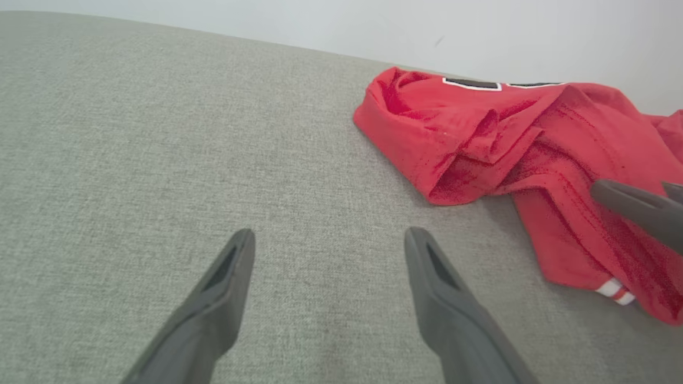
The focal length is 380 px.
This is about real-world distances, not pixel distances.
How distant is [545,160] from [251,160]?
0.576 ft

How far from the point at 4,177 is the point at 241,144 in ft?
0.413

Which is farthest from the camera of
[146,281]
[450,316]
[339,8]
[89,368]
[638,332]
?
[339,8]

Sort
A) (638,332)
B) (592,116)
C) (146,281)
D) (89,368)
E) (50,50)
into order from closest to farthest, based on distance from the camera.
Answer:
(89,368)
(146,281)
(638,332)
(592,116)
(50,50)

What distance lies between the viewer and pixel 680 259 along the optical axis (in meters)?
0.185

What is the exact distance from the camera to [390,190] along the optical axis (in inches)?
9.14

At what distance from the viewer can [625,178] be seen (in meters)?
0.209

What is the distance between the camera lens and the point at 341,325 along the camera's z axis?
0.162 m

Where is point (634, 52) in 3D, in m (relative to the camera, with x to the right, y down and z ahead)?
(0.506, -0.241, 0.664)

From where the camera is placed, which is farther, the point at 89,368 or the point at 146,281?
the point at 146,281

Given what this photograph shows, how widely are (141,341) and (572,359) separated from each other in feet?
0.654

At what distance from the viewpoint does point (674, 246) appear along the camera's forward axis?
0.510 ft

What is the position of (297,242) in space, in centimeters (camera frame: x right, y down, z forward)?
(-2.3, 2.6, 18.7)

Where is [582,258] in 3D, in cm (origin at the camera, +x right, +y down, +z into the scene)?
(13.2, 3.6, 20.2)

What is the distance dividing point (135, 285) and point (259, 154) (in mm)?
107

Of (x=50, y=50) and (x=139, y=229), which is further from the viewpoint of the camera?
(x=50, y=50)

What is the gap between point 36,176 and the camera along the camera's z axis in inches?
7.21

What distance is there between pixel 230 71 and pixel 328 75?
8.9cm

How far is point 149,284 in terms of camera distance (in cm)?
15.5

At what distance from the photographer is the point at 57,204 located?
17.4 centimetres

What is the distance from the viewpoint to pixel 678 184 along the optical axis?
0.199 metres

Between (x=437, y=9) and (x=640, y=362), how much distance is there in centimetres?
55.4

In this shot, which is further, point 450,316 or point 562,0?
point 562,0
